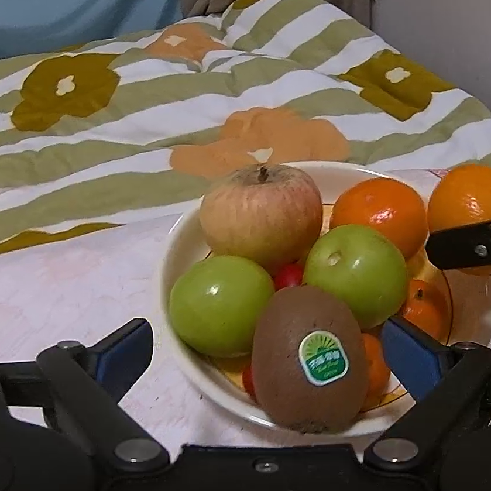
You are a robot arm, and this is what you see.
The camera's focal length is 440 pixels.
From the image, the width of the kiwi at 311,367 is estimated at 4.7 centimeters.
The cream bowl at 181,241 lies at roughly 26.9 centimeters from the camera.
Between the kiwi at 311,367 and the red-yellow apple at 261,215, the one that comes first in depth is the kiwi.
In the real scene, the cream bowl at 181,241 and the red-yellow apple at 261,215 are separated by 6.2 centimeters, point to point.
